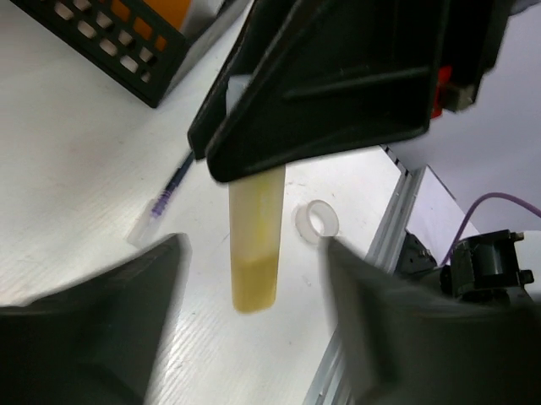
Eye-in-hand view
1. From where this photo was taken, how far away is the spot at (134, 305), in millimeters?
Estimated at 94 mm.
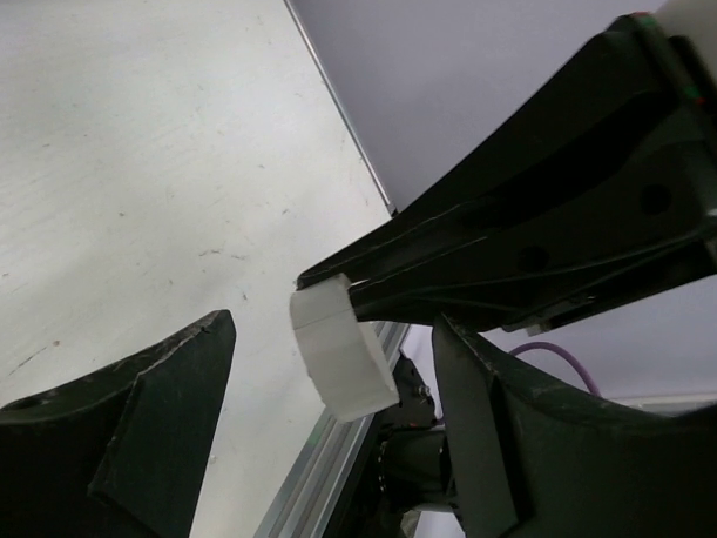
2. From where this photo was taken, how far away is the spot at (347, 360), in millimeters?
Estimated at 139 mm.
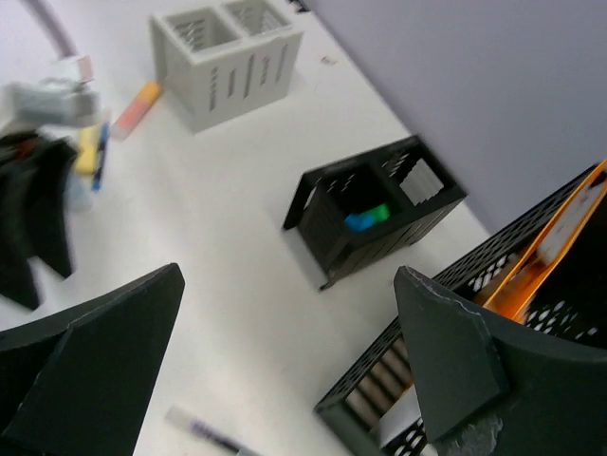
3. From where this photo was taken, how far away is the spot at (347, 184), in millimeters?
Estimated at 463 mm.
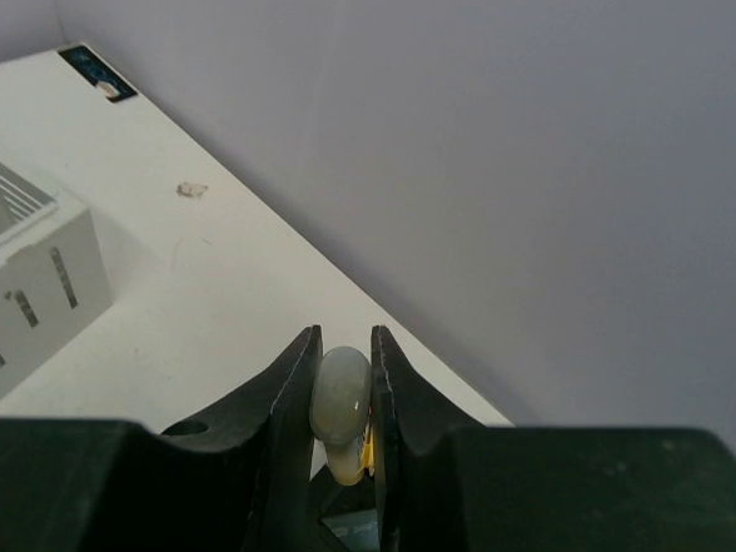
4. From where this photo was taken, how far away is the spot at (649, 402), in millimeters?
Estimated at 380 mm.
